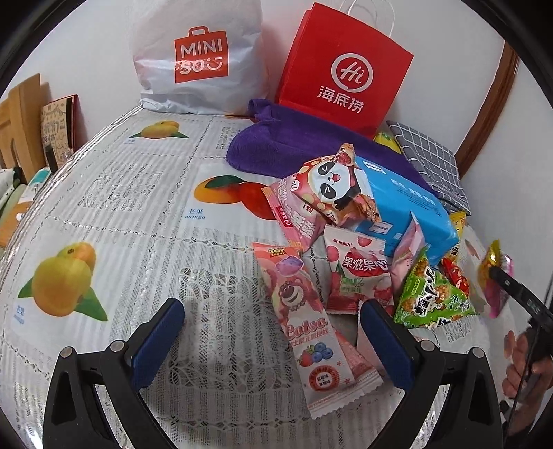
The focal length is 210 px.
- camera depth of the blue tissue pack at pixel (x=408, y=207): 17.3 centimeters
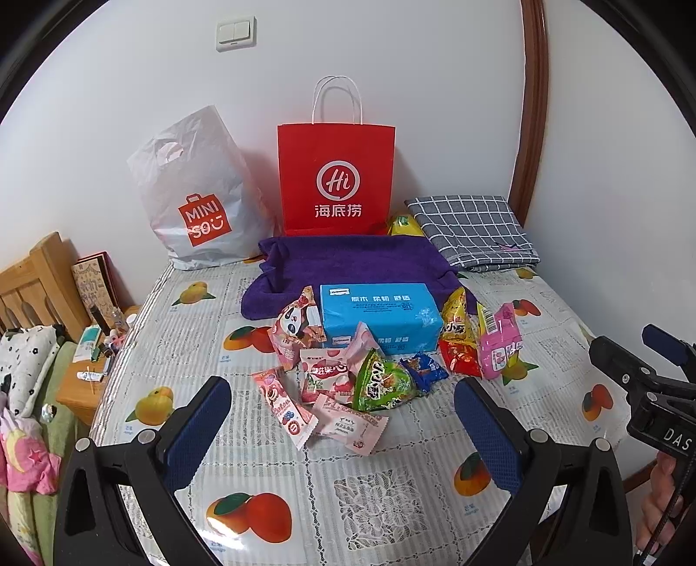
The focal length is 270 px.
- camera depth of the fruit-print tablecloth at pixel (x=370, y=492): 21.0 centimeters
